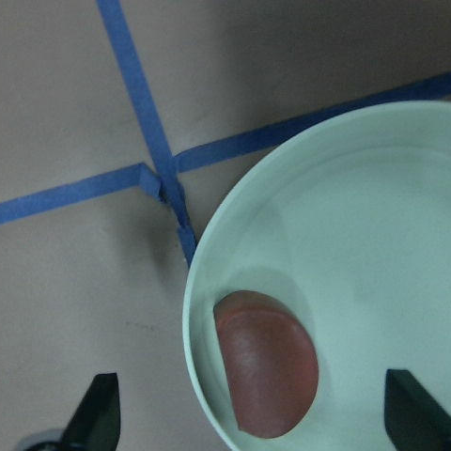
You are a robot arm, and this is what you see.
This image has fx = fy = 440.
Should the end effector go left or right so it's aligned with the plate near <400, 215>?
right
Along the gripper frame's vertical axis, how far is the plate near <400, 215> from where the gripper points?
0.057 m up
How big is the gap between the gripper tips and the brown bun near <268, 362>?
approximately 0.023 m
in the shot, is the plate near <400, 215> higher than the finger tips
yes
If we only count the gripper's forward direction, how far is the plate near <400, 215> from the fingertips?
approximately 0.054 m
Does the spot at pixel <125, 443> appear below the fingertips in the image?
yes
